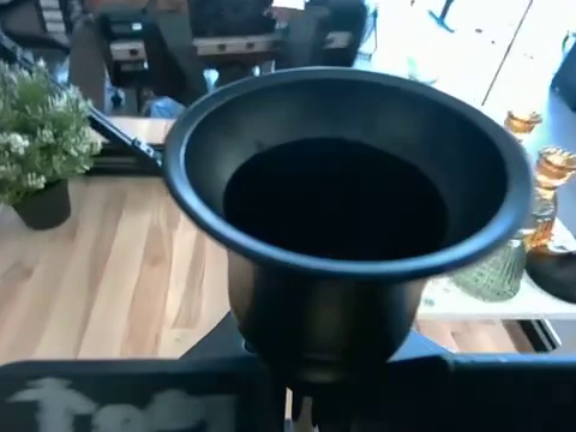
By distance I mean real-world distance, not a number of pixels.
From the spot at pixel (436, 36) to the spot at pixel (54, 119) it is 397.3 cm.
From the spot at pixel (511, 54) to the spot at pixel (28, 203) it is 422.3 cm.
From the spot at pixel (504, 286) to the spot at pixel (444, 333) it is 15.2 cm.
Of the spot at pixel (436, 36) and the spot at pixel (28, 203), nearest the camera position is the spot at pixel (28, 203).
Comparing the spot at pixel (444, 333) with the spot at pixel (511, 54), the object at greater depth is the spot at pixel (511, 54).
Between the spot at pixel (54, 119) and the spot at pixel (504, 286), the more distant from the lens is the spot at pixel (54, 119).
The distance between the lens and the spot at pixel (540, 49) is 364.8 cm.
